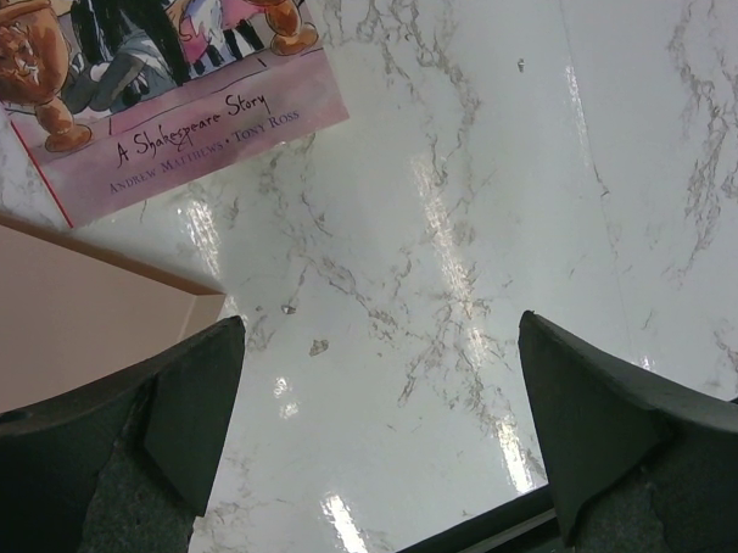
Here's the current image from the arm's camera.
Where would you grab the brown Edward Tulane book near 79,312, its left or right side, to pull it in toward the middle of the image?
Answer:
Right
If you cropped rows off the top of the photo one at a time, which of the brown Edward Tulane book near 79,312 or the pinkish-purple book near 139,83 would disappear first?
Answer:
The pinkish-purple book
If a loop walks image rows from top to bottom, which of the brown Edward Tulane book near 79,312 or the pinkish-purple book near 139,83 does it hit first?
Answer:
The pinkish-purple book
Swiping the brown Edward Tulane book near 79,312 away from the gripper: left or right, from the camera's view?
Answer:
Left
